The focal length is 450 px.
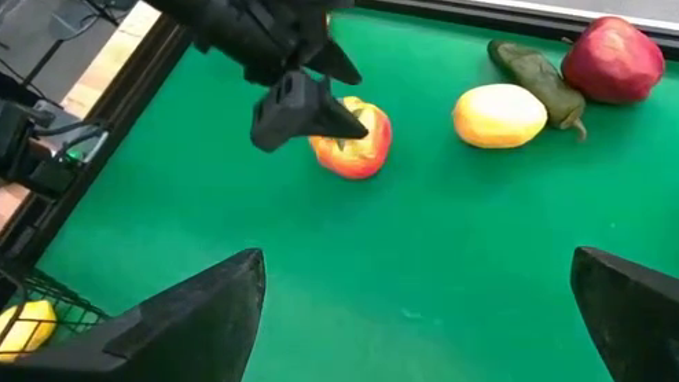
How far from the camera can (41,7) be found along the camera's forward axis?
10.040 feet

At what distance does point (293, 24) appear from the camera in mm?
328

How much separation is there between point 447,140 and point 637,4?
4.475ft

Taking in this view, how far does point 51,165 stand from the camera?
0.603m

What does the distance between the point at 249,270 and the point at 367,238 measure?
1.111ft

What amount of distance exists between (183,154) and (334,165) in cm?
24.7

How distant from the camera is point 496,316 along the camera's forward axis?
0.354 m

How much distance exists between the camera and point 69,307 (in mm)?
556

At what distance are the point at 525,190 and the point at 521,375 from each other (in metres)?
0.156

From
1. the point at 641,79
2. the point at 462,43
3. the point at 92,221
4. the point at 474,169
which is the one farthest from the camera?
the point at 92,221

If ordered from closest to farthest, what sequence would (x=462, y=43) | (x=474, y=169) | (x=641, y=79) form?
(x=641, y=79) < (x=474, y=169) < (x=462, y=43)

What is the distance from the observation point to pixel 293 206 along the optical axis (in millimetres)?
483

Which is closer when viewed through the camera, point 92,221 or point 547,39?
point 547,39

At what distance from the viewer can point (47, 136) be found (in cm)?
64.1

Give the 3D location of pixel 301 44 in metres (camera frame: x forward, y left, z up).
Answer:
(0.347, 0.028, 0.112)

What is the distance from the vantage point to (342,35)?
1.833 ft

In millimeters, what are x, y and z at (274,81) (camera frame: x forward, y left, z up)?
(346, 49, 83)

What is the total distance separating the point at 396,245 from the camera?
416 mm

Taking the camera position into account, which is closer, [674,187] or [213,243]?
[674,187]

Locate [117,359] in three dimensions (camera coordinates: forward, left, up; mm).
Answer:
(61, 29, -22)

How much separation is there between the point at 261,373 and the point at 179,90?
409mm

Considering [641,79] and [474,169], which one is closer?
[641,79]

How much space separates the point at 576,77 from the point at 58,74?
293.5 centimetres
